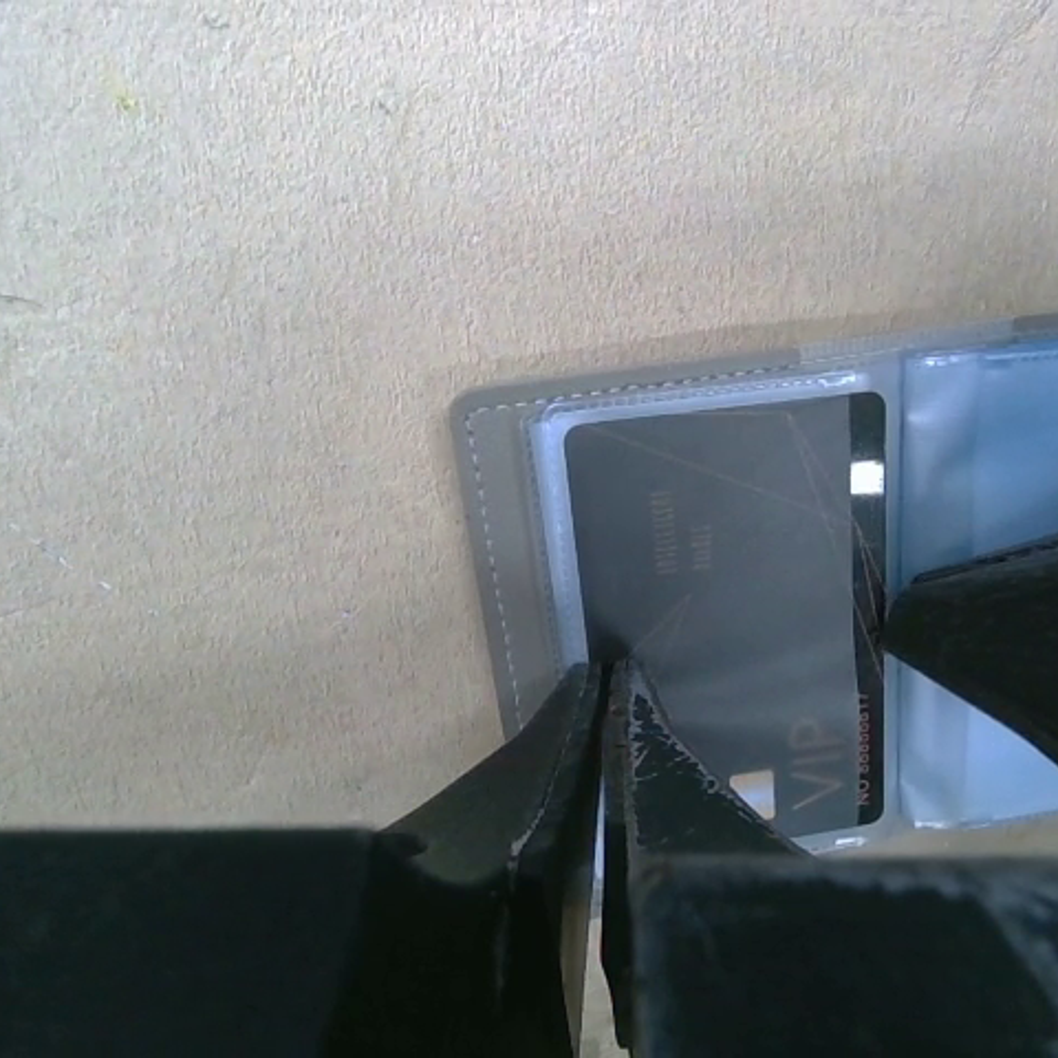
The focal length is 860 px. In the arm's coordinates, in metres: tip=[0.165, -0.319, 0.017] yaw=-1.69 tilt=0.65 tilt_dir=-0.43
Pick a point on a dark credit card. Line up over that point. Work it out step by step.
Dark credit card: pixel (726, 527)
Going straight down, the gripper lands at: (594, 660)
Error right in the image ~ 0.022 m
Error up in the image ~ 0.026 m
Image right, in the arm's axes = (cos(yaw), sin(yaw)) = (cos(-1.69), sin(-1.69)) = (-0.119, -0.993)
Image up, in the arm's axes = (-sin(yaw), cos(yaw)) = (0.993, -0.119)
Move = error right * image right + error up * image up = 0.022 * (-0.119, -0.993) + 0.026 * (0.993, -0.119) = (0.023, -0.025) m
New position = tip + move = (0.165, -0.319) + (0.023, -0.025) = (0.188, -0.344) m
Distance to move = sqrt(0.023**2 + (-0.025)**2) = 0.034 m
Lined up before the move (within 0.02 m)? 0.034 >= 0.02, so no
